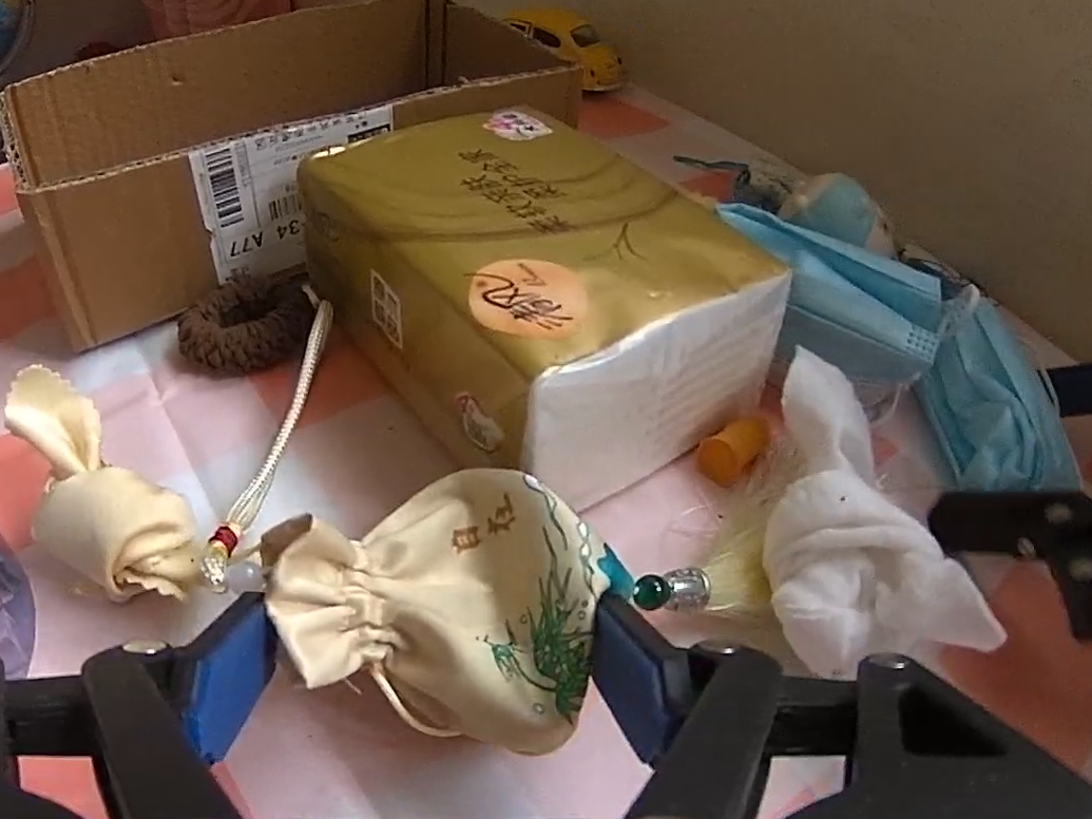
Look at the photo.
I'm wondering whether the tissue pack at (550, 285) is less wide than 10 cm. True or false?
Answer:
False.
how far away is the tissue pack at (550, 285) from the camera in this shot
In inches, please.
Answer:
Roughly 7.6 in.
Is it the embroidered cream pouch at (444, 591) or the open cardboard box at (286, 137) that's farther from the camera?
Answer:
The open cardboard box.
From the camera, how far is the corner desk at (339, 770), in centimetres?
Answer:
Roughly 16.7 cm.
